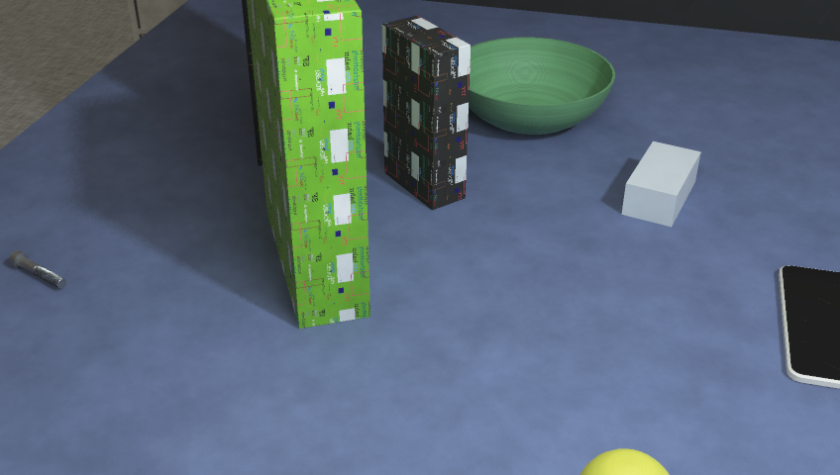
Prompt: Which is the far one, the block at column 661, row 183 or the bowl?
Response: It would be the bowl.

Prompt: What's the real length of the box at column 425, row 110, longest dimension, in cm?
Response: It comes to about 18.4 cm.

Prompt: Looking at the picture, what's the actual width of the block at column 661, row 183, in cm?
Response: Somewhere near 6.3 cm.

